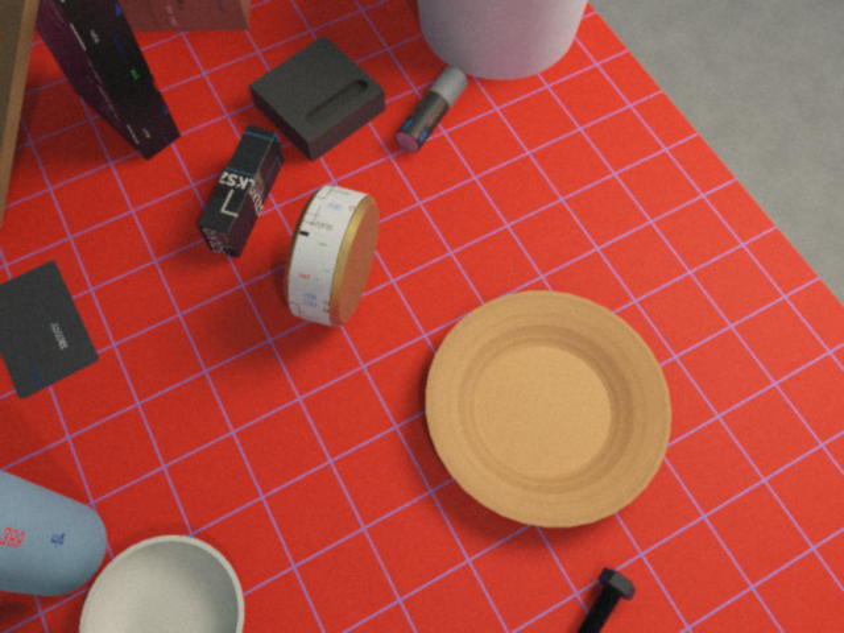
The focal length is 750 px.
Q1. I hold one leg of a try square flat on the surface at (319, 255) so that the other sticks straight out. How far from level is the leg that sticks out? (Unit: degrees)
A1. 63

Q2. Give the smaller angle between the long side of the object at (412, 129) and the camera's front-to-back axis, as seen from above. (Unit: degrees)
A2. 31

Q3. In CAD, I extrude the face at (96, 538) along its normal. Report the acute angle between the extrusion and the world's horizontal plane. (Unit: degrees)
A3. 0

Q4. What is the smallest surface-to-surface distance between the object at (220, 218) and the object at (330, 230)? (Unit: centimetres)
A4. 5

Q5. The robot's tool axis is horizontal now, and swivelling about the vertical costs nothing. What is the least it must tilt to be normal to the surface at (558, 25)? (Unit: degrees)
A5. 3

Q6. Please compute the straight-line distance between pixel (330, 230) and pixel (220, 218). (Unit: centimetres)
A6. 10

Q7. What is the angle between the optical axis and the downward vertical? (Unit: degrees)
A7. 23

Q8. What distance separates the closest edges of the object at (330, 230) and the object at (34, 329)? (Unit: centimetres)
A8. 13

